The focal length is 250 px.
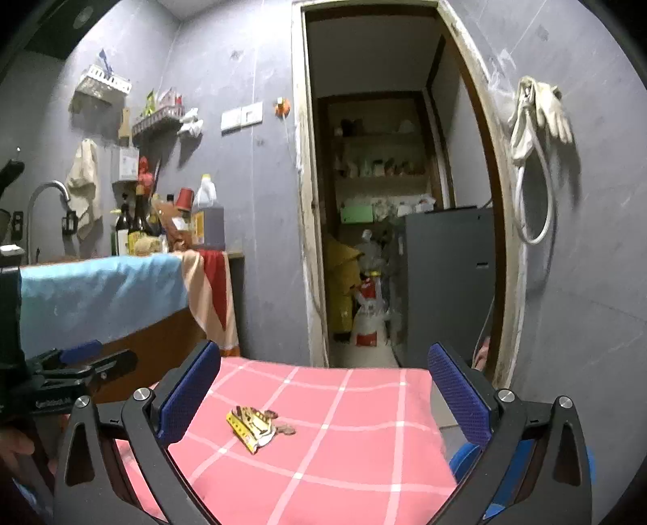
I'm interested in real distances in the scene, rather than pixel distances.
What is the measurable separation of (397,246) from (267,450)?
3.827 feet

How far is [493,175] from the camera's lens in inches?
28.37

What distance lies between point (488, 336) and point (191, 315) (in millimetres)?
1273

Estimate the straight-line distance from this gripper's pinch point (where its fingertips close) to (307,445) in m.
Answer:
0.235

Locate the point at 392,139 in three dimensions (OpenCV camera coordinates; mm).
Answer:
(619, -1123, 1877)

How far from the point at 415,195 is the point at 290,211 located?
4.903ft

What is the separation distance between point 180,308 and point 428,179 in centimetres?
200.2

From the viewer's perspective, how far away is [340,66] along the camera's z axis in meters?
1.448

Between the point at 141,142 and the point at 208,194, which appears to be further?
the point at 141,142

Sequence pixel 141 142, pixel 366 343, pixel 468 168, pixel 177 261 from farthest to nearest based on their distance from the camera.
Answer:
pixel 366 343, pixel 468 168, pixel 141 142, pixel 177 261

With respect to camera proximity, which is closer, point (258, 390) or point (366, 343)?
point (258, 390)

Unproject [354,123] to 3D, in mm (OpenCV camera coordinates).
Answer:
(302, -1294, 1924)

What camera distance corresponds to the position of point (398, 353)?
51.96 inches

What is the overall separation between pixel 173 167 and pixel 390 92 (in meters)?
1.955

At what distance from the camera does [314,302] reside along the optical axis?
2.659 ft

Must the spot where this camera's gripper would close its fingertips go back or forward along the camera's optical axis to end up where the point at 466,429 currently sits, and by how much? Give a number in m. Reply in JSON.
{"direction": "back", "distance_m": 0.065}

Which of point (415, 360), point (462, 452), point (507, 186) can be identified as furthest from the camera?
point (415, 360)

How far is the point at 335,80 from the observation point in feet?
5.454

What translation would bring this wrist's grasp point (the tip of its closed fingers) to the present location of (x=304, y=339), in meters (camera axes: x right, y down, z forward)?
(-0.057, 0.206, 0.694)

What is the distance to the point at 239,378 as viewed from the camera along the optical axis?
42.9cm

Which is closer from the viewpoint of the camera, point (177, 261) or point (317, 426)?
point (317, 426)

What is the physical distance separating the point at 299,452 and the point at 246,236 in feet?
2.286

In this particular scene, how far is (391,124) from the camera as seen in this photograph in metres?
1.865

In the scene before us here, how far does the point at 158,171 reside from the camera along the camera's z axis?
85.6 cm

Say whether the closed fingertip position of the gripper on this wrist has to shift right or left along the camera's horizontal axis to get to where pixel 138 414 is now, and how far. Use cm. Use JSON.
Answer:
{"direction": "left", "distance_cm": 5.8}

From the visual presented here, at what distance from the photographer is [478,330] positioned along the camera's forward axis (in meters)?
1.046

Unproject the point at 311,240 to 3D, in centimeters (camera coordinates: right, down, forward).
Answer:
(-2.9, -9.0, 78.9)
